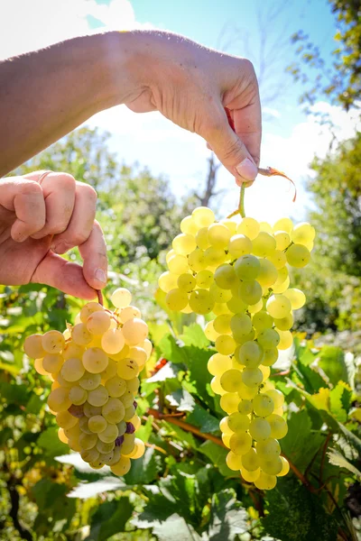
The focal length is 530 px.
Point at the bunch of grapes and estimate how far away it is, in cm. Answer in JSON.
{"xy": [243, 323], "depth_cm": 36.6}
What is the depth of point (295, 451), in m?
0.43
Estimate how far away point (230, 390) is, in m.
0.37
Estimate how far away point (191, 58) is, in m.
0.40
